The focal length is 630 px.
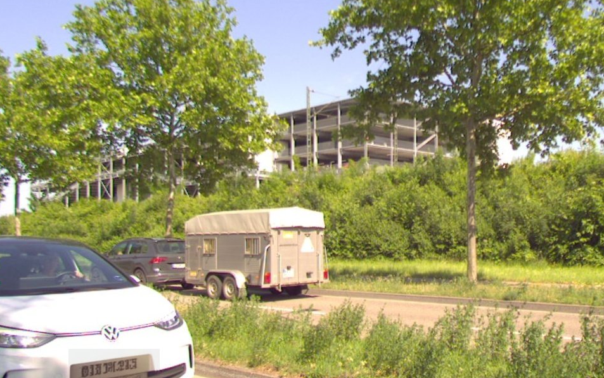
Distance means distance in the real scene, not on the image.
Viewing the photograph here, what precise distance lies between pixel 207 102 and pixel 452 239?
1240 centimetres

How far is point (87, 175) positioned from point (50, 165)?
7.24ft

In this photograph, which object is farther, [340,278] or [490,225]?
[490,225]

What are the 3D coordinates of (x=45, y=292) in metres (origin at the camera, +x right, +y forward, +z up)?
(-2.38, 6.24, -0.96)

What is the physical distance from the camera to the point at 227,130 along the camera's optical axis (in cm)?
2500

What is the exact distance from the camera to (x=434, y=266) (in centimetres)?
2602

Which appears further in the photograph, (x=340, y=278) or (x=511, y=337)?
(x=340, y=278)

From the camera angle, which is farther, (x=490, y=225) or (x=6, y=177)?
(x=6, y=177)

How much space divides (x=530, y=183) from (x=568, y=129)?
64.0ft

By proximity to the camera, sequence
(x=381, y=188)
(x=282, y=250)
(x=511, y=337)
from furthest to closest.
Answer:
1. (x=381, y=188)
2. (x=282, y=250)
3. (x=511, y=337)

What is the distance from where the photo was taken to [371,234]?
32642 millimetres

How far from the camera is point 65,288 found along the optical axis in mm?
6458

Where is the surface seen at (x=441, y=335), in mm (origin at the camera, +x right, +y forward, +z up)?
(2193, 9619, -2223)

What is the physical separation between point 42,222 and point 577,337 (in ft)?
255

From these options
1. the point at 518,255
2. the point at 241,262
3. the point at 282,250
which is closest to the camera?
the point at 282,250

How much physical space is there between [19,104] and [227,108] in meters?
18.1

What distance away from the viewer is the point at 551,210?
2691 centimetres

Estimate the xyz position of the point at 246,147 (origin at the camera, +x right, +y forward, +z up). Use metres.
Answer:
(-2.02, 24.87, 1.53)

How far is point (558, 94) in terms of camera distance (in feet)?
53.0

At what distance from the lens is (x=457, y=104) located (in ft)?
54.2

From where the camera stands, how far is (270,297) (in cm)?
1480

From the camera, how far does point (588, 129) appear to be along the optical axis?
16.3 meters

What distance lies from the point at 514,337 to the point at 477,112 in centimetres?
894
